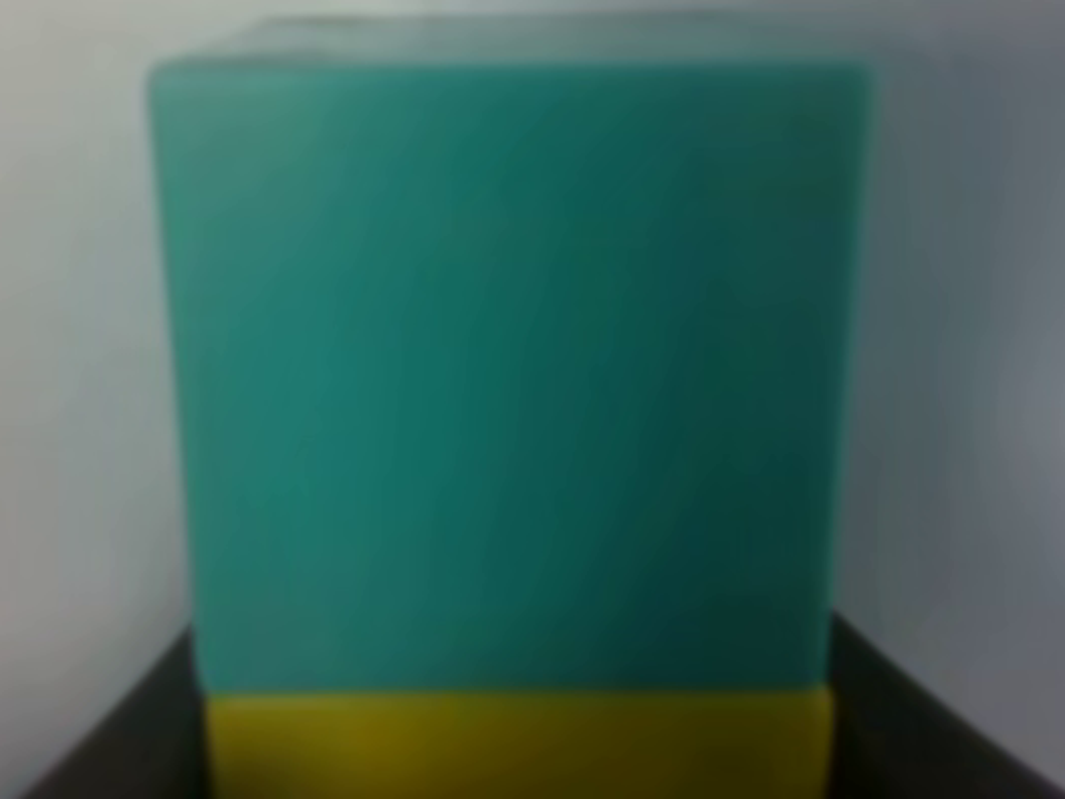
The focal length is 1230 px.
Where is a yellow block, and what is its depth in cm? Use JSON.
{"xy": [517, 745], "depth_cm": 9.2}
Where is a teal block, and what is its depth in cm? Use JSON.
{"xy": [507, 356], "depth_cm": 8.1}
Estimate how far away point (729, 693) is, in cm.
9.2
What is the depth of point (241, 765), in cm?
9.3
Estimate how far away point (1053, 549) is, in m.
0.12
